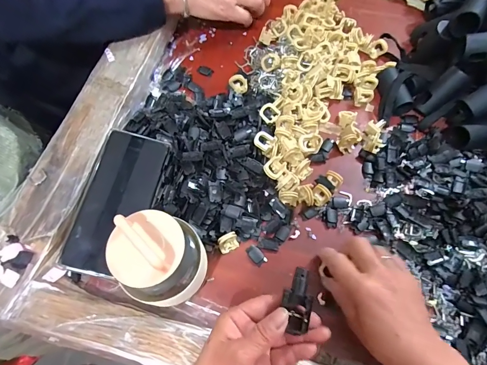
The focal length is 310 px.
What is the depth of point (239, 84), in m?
0.42
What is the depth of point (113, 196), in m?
0.34
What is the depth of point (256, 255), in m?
0.34
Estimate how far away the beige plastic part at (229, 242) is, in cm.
33.7
